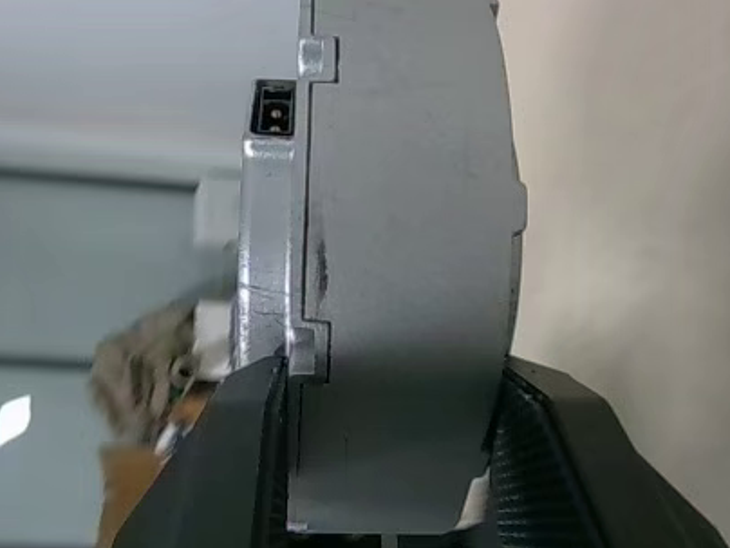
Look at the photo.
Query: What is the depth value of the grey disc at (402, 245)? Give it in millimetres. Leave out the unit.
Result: 87
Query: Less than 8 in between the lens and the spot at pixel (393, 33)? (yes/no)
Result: Yes.
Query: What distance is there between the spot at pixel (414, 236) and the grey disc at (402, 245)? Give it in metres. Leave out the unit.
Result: 0.002
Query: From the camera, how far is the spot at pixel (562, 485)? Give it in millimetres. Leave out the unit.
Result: 71
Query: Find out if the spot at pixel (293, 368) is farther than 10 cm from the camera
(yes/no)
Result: No.
